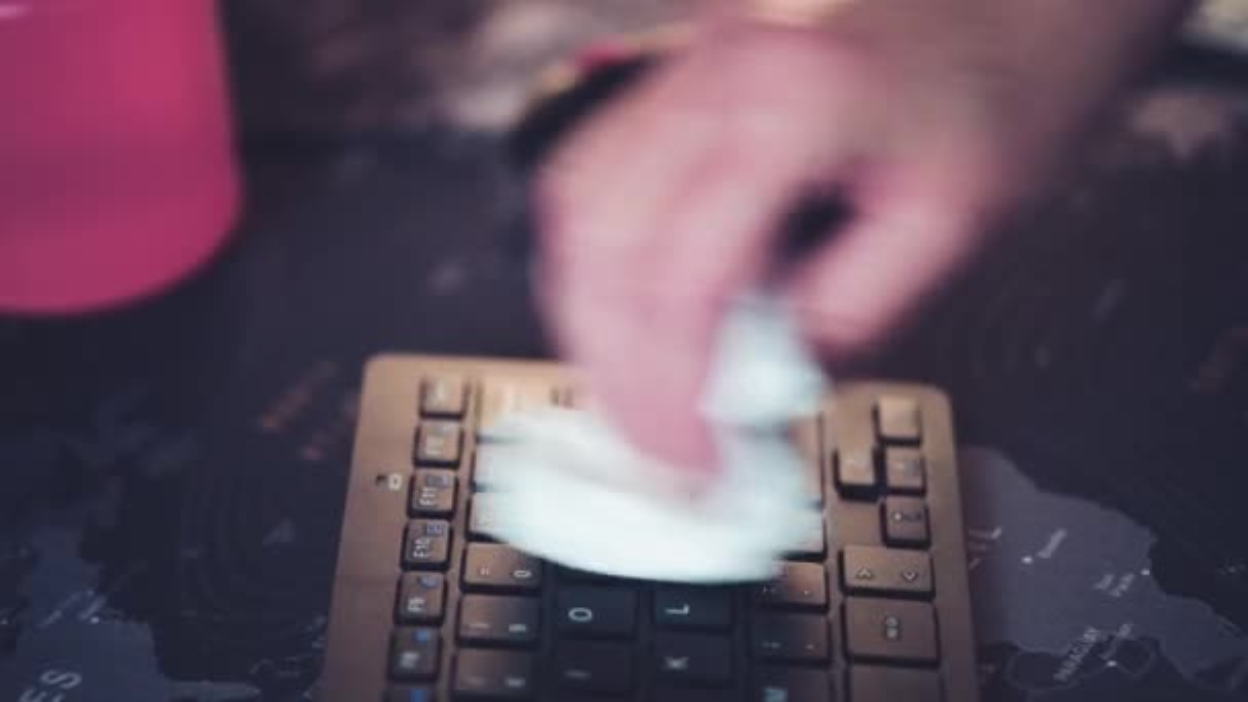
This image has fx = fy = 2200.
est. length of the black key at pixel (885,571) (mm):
17
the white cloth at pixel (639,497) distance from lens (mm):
432
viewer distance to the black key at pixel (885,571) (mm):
427
